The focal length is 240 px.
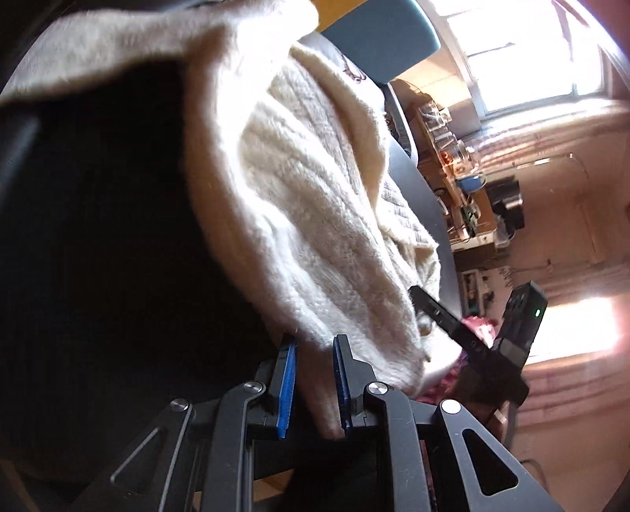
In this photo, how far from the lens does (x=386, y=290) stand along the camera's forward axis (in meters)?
0.150

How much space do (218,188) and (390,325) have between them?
13.3 cm

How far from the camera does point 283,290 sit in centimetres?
10.9

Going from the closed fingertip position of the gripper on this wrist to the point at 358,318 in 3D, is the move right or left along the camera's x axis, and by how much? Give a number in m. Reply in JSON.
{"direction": "right", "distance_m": 0.027}

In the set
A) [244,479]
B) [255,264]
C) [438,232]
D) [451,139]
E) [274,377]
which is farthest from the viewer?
[451,139]

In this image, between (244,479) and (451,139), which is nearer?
(244,479)

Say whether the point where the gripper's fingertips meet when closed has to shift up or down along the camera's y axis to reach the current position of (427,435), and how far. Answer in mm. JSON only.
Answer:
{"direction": "down", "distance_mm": 19}

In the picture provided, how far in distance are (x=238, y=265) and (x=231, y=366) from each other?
64 millimetres

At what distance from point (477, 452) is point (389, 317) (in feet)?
0.369

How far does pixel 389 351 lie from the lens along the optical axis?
16.0 cm

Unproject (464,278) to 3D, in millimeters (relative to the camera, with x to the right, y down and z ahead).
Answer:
(1695, 26, 2393)

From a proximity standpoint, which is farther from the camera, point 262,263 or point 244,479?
point 262,263

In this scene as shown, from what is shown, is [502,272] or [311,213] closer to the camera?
[311,213]

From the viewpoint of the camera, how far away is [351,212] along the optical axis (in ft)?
0.441

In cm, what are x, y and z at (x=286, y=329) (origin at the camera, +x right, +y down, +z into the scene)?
(-1.4, 2.6, 11.5)

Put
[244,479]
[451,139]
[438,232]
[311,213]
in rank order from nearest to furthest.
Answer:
[244,479]
[311,213]
[438,232]
[451,139]

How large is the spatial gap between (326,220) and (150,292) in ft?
0.334

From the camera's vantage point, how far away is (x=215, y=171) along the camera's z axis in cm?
9.0

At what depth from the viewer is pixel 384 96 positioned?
2.546 feet

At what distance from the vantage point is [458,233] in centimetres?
160.7

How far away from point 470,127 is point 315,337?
187.2 centimetres

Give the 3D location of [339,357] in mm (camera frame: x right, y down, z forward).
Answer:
(10, 35, 100)

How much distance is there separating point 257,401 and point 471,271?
9.546 ft

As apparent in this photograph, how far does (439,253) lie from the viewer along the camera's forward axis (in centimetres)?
54.2

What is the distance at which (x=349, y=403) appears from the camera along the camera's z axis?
0.072 meters

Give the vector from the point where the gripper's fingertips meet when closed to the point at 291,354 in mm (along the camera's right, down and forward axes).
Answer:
(-10, 0, -27)

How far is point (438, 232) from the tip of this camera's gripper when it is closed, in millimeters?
576
